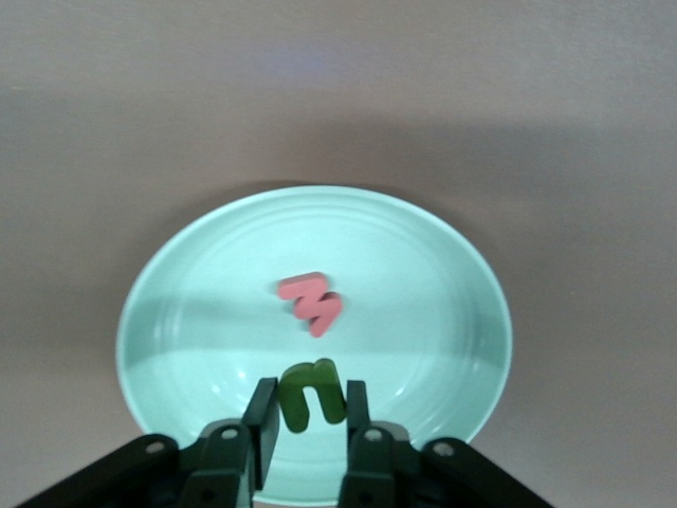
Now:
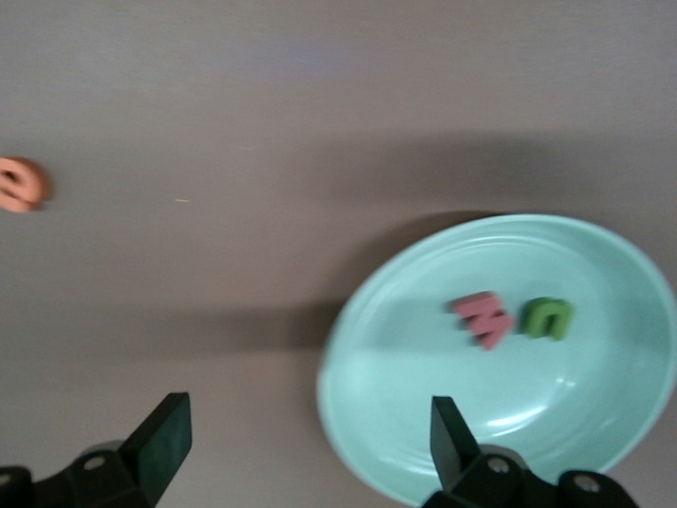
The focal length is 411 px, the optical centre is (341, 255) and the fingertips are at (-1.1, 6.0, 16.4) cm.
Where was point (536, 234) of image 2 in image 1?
[360, 211]
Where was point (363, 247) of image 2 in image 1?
[172, 216]
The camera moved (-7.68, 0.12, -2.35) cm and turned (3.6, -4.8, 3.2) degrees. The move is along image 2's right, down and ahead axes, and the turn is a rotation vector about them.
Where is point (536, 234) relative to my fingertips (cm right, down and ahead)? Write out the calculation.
In image 1: (360, 211)
Lens distortion: small
Corrected for the turn = (360, 211) rotated by (-3.6, 4.8, -3.2) degrees = (393, 235)
Disparity in x = 393 - 536 = -143 px
Pixels from centre = 393 - 341 = 52 px
Depth = (focal length * move right - pixels from centre * move ahead) / disparity = (411 * (-7.68) - 52 * (-2.35)) / (-143) = (-3156.48 - (-122.2)) / (-143) = -3034.28 / (-143) = 21.2 cm
Right of the camera = (x - centre x) * depth / focal length = (536 - 341) * 21.2 / 411 = 10.1 cm
Down from the camera = (y - centre y) * depth / focal length = (234 - 255) * 21.2 / 411 = -1.1 cm
Offset = (right, down, depth) - fingertips = (10.1, -1.1, 21.2) - (-1.1, 6.0, 16.4) = (11.2, -7.1, 4.8) cm
Between the fingers? no
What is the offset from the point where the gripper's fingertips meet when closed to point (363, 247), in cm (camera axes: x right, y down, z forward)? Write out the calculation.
In image 1: (172, 216)
Lens distortion: small
Corrected for the turn = (172, 216) rotated by (-3.6, 4.8, -3.2) degrees = (210, 251)
Disparity in x = 210 - 363 = -153 px
Pixels from centre = 210 - 341 = -131 px
Depth = (focal length * move right - pixels from centre * move ahead) / disparity = (411 * (-7.68) - (-131) * (-2.35)) / (-153) = (-3156.48 - 307.85) / (-153) = -3464.33 / (-153) = 22.6 cm
Right of the camera = (x - centre x) * depth / focal length = (363 - 341) * 22.6 / 411 = 1.2 cm
Down from the camera = (y - centre y) * depth / focal length = (247 - 255) * 22.6 / 411 = -0.4 cm
Offset = (right, down, depth) - fingertips = (1.2, -0.4, 22.6) - (-1.1, 6.0, 16.4) = (2.3, -6.4, 6.2) cm
Between the fingers? no
